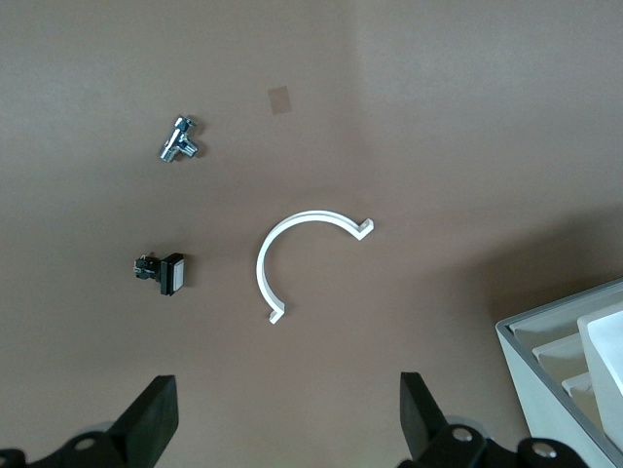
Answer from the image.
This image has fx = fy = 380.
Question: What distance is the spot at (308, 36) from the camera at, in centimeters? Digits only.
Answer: 43.5

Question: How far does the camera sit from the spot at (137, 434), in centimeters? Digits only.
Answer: 11.8

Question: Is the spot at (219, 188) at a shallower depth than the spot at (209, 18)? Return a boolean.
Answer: false

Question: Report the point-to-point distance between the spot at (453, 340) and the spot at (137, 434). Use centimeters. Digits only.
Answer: 53.6

